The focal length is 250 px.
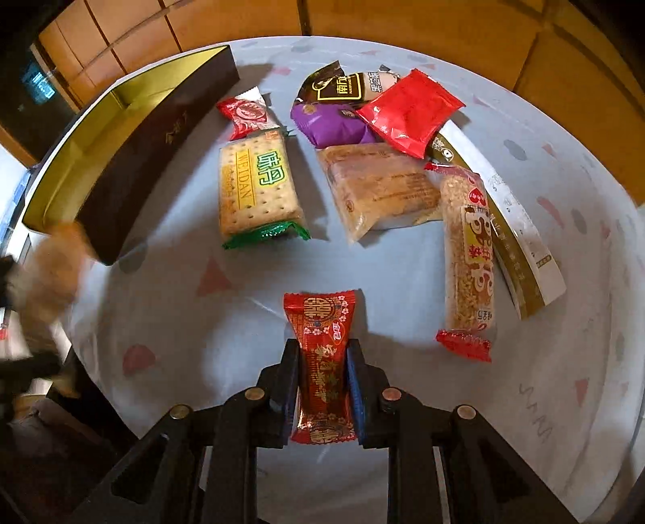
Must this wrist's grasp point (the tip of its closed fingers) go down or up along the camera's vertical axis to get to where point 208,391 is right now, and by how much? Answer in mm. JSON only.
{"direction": "down", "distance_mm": 26}

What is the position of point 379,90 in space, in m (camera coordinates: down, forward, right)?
(-0.164, 0.162, 0.050)

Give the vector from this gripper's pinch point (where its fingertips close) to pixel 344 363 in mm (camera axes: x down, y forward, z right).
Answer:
(2, -18, 10)

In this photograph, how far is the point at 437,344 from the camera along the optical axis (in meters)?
0.123

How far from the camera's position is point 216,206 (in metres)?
0.160

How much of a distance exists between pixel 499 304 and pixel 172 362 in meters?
0.206

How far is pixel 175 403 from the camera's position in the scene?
0.120 meters

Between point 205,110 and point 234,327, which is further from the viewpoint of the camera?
point 205,110

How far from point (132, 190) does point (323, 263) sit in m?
0.165

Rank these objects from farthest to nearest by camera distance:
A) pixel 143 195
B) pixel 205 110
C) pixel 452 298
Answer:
1. pixel 205 110
2. pixel 143 195
3. pixel 452 298

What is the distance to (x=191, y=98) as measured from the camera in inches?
6.47

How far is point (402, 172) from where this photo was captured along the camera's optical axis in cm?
13.5

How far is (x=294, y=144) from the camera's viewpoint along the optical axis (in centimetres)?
17.3

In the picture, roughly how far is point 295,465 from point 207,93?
0.323 metres

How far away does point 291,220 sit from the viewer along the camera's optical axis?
0.439ft

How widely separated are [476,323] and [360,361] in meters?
0.061

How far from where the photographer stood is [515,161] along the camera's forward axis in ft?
0.530

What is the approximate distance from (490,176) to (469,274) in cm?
8.7

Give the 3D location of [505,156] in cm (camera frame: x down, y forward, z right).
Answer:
(-11.8, 16.4, 17.3)

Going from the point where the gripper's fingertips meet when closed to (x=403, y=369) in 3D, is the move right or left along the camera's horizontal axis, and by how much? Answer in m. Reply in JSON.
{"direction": "right", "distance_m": 0.042}

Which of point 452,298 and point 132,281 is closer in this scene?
point 452,298

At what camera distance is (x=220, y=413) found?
6.7cm

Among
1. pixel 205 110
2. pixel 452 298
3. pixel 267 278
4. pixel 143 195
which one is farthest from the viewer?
pixel 205 110

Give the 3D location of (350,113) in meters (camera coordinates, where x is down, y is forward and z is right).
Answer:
(-0.120, 0.147, 0.021)

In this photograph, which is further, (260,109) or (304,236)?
(260,109)

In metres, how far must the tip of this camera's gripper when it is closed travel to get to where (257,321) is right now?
0.039

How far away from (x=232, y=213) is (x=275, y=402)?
107 mm
